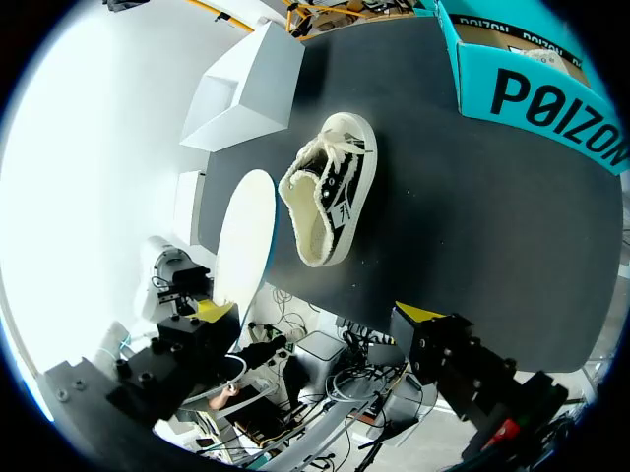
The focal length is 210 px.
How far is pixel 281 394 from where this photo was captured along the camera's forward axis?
1.59 metres

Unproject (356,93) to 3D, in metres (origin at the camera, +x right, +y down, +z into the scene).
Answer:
(0.075, -0.271, 0.328)

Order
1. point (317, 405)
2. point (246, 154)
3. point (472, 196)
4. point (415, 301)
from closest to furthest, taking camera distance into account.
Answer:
1. point (472, 196)
2. point (415, 301)
3. point (246, 154)
4. point (317, 405)

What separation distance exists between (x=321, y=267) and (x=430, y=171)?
0.25 meters

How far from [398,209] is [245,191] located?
21.5cm

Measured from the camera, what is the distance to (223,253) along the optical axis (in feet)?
0.75

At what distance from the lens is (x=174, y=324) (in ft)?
0.21

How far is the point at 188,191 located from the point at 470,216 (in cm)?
134.0

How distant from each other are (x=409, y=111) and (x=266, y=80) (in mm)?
296

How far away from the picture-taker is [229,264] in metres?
0.22

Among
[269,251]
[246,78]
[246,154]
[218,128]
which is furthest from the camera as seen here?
[246,154]

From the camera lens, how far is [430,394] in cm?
62.5

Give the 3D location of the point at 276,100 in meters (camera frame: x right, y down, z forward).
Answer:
(-0.090, -0.293, 0.379)

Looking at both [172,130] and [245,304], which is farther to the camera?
[172,130]

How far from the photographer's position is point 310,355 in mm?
927

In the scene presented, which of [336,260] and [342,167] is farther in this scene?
[336,260]

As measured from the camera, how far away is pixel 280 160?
1.431ft

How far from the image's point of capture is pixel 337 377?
0.88 metres

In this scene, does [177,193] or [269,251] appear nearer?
[269,251]

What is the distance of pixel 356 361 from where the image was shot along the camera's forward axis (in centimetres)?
97.8

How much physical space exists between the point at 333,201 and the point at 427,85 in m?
0.27

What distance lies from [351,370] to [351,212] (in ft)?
3.28

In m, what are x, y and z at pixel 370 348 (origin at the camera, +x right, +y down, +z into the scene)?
(0.275, 0.591, 0.938)
